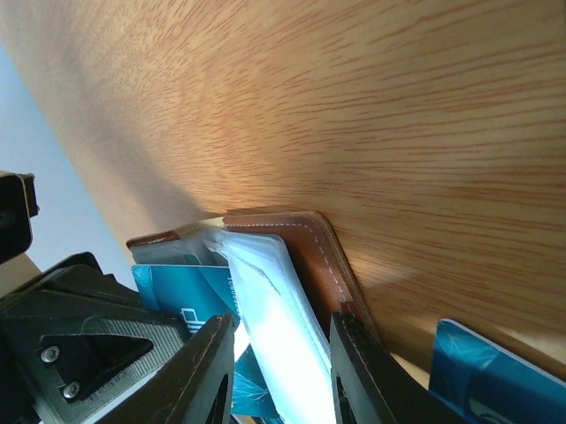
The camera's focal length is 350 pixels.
camera-to-spot at pixel 62,395 distance: 0.157 m
nearest pick (the spot at pixel 50,19, the spot at pixel 379,162): the spot at pixel 379,162
3D dist the spot at pixel 50,19 to the spot at pixel 90,192: 0.349 m
